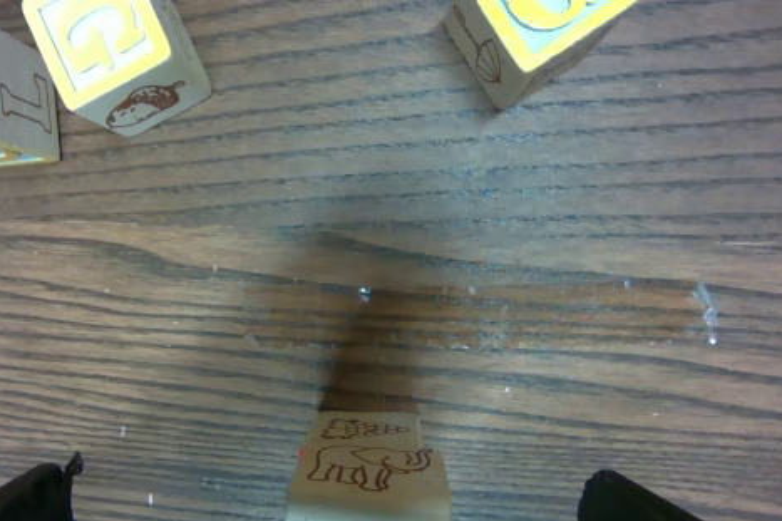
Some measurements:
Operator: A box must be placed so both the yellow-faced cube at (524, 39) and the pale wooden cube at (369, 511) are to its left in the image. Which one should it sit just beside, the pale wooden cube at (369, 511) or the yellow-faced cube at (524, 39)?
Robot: The yellow-faced cube
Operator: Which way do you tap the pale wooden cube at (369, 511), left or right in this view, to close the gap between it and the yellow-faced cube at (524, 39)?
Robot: Right
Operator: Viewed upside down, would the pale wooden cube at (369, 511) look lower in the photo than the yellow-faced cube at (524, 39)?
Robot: No
